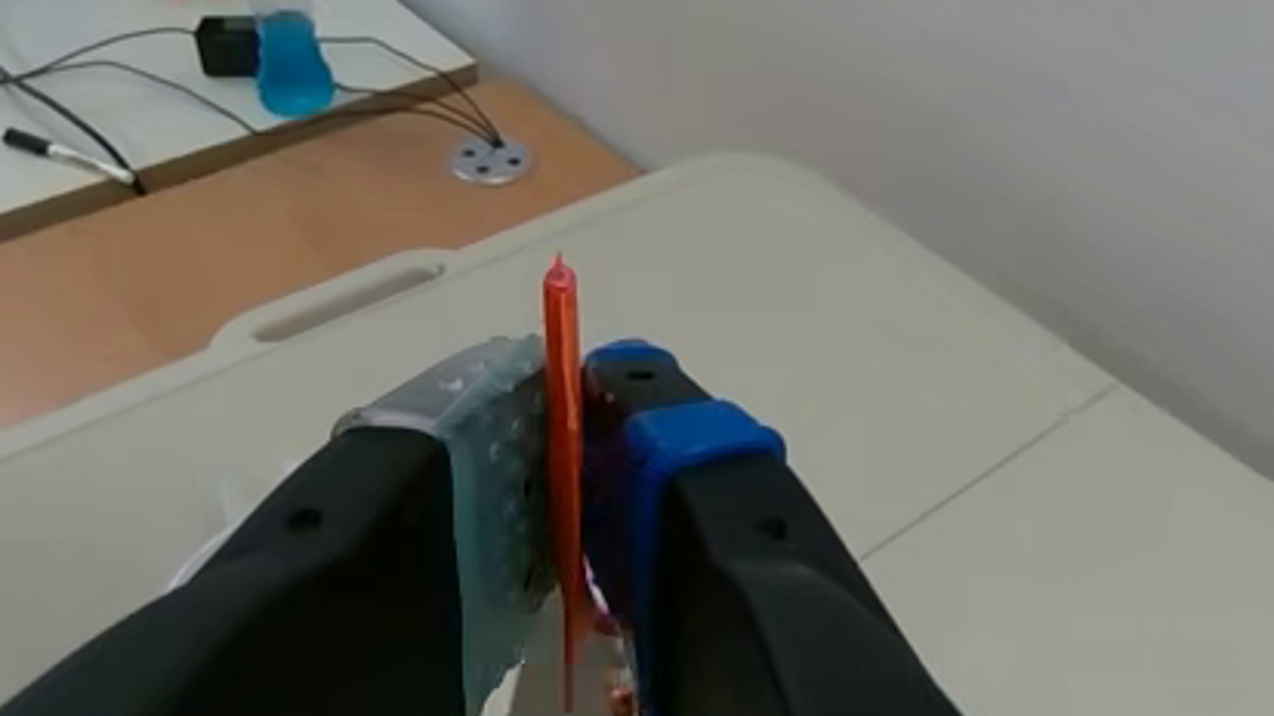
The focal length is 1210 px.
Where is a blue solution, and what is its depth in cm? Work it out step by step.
Location: (297, 87)
Endpoints: (282, 14), (302, 114)
Span in the image = √((302 − 282)² + (114 − 14)²) = 102 px
Real span ≈ 8.9 cm
Distance from the camera = focal length × real span ÷ span in the image = 1210 × 8.9 ÷ 102 = 105.6 cm
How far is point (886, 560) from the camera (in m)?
0.503
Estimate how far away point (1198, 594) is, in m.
0.500
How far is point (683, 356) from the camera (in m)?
0.586
